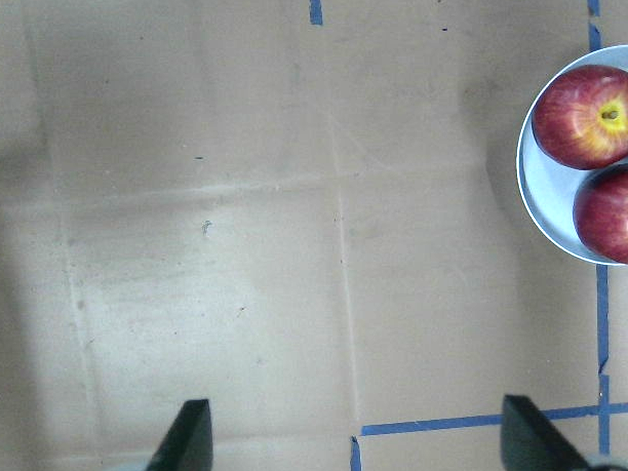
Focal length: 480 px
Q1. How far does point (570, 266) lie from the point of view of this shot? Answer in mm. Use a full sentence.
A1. Looking through the camera, point (570, 266) is about 428 mm away.

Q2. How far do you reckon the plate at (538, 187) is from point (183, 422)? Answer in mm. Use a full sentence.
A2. The direct distance between the plate at (538, 187) and point (183, 422) works out to 374 mm.

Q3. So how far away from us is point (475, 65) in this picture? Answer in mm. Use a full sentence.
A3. Measured from the camera, point (475, 65) is 407 mm away.

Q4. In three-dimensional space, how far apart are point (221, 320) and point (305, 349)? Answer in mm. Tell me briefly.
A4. Straight-line distance, point (221, 320) to point (305, 349): 82 mm.

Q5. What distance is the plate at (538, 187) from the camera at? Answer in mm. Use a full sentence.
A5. The plate at (538, 187) is at a depth of 410 mm.

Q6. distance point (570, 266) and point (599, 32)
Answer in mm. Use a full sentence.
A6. The distance separating point (570, 266) and point (599, 32) is roughly 203 mm.

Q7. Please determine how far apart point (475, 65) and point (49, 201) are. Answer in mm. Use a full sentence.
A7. The estimated distance from point (49, 201) to point (475, 65) is 393 mm.

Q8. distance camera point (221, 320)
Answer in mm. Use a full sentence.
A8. The photo places point (221, 320) at a depth of 440 mm.

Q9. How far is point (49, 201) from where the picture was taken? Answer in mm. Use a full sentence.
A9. Measured from the camera, point (49, 201) is 428 mm away.

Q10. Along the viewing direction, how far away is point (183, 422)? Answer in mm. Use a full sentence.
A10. From where the picture was taken, point (183, 422) is about 130 mm away.

